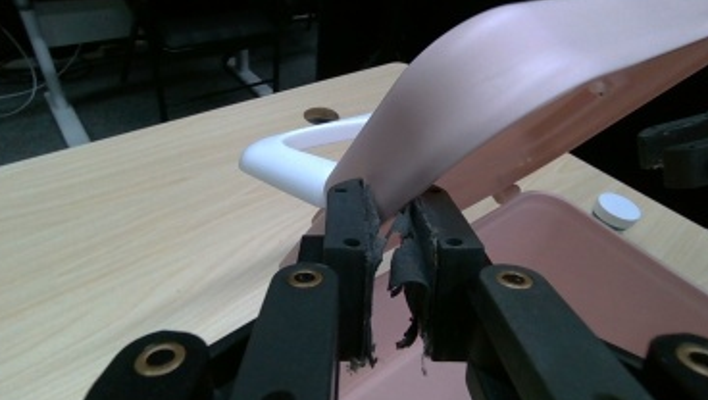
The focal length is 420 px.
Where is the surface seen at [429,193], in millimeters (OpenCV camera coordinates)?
(20, -2, 108)

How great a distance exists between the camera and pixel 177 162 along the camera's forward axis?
1.527 feet

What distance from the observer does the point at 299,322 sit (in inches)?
2.41

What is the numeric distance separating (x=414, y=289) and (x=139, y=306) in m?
0.31

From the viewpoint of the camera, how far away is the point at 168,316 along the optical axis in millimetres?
327

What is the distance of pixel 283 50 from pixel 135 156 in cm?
190.7

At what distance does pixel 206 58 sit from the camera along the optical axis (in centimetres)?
203.6

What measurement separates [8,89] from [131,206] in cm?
172.5

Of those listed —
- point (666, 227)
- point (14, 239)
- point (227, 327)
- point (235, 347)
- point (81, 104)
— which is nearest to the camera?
point (235, 347)

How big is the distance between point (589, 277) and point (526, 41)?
10.57 inches

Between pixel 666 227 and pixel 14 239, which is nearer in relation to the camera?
pixel 14 239

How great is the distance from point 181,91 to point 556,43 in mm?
1920

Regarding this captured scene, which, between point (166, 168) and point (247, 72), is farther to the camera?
point (247, 72)

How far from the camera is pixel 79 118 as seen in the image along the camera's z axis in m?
1.54

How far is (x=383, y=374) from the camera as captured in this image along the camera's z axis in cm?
31.5

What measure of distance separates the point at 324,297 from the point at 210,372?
2.0 cm

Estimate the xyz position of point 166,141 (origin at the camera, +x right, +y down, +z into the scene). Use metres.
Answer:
(-0.224, -0.070, 0.492)

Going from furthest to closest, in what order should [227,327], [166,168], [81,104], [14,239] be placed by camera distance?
[81,104] > [166,168] > [14,239] > [227,327]

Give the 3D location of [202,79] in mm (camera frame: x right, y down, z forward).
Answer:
(-688, -548, 1879)

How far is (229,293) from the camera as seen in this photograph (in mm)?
350

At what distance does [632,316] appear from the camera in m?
0.29

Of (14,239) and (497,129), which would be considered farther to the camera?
(14,239)

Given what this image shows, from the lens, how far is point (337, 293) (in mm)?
69
